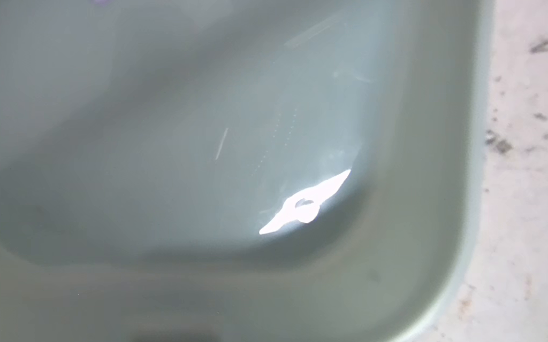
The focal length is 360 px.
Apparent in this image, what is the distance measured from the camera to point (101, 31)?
73 mm

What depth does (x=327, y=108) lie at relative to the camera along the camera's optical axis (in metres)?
0.096

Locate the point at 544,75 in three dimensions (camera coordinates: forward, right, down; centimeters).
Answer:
(11.5, 6.8, -2.4)

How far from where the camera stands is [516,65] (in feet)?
0.366

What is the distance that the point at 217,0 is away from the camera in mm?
78

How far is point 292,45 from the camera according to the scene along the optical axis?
0.287ft

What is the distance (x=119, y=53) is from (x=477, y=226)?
0.106m

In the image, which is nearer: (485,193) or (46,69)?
(46,69)

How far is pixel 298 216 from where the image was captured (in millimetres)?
102

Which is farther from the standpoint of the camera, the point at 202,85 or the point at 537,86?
the point at 537,86

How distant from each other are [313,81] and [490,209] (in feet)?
0.202

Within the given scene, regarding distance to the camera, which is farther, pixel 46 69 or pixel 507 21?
pixel 507 21

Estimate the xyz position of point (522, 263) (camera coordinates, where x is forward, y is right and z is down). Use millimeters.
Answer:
(125, 66, 23)

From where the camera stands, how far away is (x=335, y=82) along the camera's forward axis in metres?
0.095

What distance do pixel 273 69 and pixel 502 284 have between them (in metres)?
0.088

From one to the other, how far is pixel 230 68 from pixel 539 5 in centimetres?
8.2

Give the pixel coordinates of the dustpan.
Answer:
(176, 117)

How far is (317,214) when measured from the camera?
0.104m
